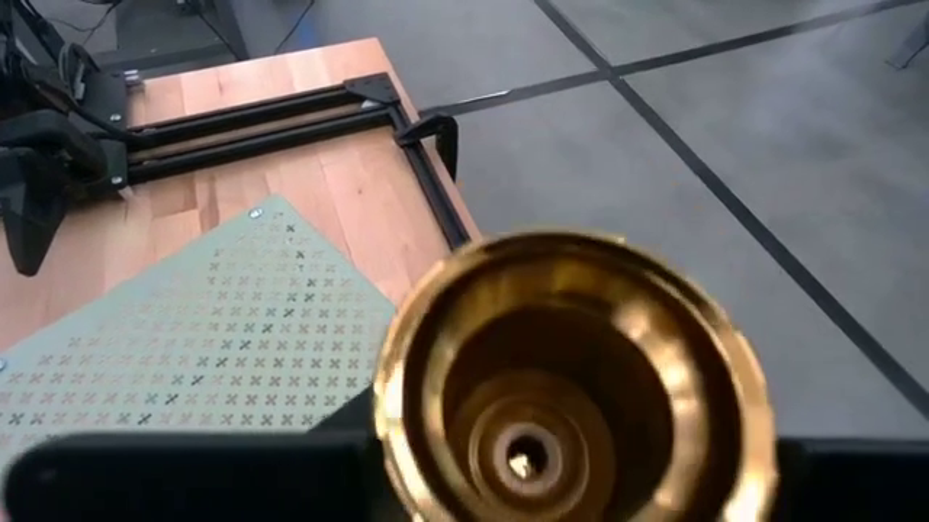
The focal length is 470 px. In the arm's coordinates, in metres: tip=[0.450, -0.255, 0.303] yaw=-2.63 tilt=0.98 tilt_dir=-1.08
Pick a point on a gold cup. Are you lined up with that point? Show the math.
Gold cup: pixel (572, 408)
Going straight down, the gripper lands at: (508, 341)
Error right in the picture: about 0.009 m
Error up in the picture: about -0.020 m
Picture right, in the arm's axes = (cos(yaw), sin(yaw)) = (cos(-2.63), sin(-2.63)) = (-0.872, -0.490)
Picture up, in the arm's axes = (-sin(yaw), cos(yaw)) = (0.490, -0.872)
Move = error right * picture right + error up * picture up = 0.009 * (-0.872, -0.490) + (-0.020) * (0.490, -0.872) = (-0.018, 0.013) m
Target = tip + move = (0.450, -0.255) + (-0.018, 0.013) = (0.432, -0.242) m
Distance to move = sqrt((-0.018)^2 + 0.013^2) = 0.022 m
Lined up (within 0.02 m)? 0.022 >= 0.02, so no
